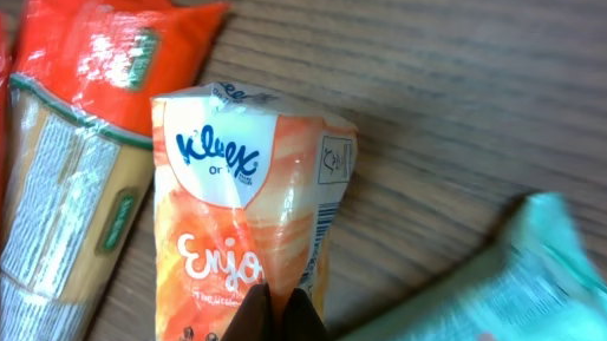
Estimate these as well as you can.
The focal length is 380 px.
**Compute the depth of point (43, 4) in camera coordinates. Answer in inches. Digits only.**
5.6

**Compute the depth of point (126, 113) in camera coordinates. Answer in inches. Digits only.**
5.8

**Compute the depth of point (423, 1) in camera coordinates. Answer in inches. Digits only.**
5.9

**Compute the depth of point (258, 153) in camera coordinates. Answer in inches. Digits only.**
3.4

